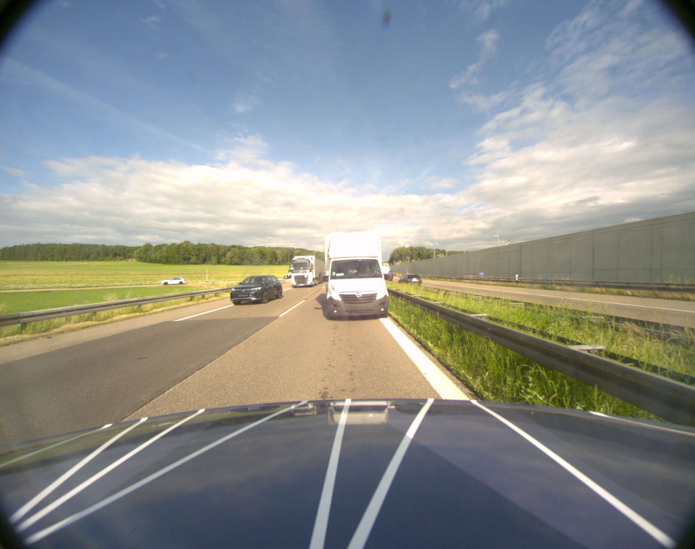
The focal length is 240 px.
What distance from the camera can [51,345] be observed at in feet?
21.7

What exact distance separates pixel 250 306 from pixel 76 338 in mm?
6836

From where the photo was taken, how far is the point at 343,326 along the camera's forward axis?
7.66m

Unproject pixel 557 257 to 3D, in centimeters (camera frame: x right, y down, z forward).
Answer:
(2456, -230, 2879)

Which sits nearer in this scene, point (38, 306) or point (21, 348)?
point (21, 348)

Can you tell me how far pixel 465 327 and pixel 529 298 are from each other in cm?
1467

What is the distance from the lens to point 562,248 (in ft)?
92.0

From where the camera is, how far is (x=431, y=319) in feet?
18.6

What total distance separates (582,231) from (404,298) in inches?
1121

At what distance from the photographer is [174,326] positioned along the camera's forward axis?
8706 millimetres

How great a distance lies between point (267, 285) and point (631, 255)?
30172mm

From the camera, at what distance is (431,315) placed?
609 cm

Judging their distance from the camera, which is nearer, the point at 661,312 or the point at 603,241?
the point at 661,312

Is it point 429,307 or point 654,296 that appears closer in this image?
point 429,307

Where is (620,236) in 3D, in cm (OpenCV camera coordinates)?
(2458, -366, 2205)

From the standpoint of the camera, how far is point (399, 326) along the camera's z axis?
23.6 feet

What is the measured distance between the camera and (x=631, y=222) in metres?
21.2

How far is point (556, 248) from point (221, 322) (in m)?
35.6

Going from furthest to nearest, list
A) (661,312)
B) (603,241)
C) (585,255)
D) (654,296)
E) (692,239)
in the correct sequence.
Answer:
(585,255)
(603,241)
(692,239)
(654,296)
(661,312)

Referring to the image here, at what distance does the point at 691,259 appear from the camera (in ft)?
57.7

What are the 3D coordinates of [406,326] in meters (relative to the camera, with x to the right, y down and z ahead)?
(1.61, 1.39, 6.88)

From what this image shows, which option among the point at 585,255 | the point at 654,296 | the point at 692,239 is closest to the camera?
the point at 654,296

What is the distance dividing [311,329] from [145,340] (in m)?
4.62
